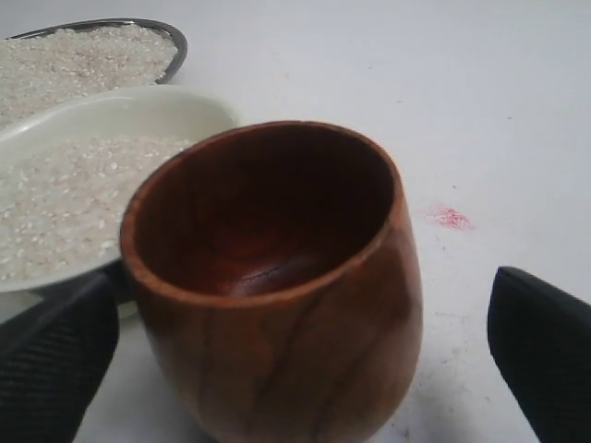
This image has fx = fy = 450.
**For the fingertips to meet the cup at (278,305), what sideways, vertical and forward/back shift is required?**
0.5 centimeters to the left / 2.6 centimeters up / 2.8 centimeters back.

